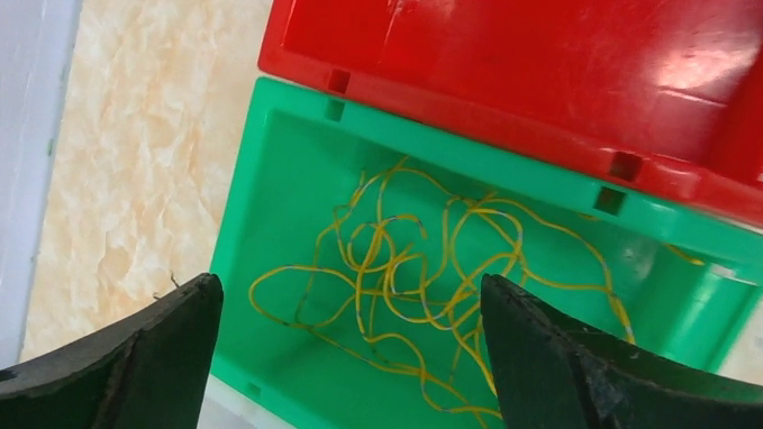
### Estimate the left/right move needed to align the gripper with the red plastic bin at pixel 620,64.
108 millimeters right or so.

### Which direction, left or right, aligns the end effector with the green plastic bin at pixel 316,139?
Easy: left.

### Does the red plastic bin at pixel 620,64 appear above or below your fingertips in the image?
The red plastic bin at pixel 620,64 appears above the fingertips in the image.

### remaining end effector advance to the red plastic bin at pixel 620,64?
Estimated 91 millimeters.

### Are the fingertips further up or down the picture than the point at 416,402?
The fingertips are further up in the picture.

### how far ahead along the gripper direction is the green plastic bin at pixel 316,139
76 millimeters from the fingertips.

